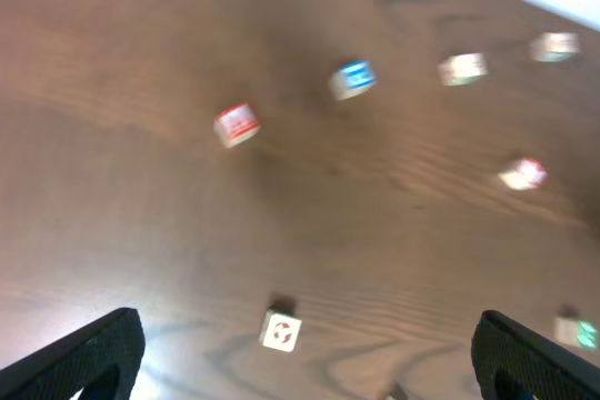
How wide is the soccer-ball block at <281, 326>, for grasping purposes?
3.7 cm
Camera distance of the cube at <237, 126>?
37.2 cm
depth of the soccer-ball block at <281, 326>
35.7 cm
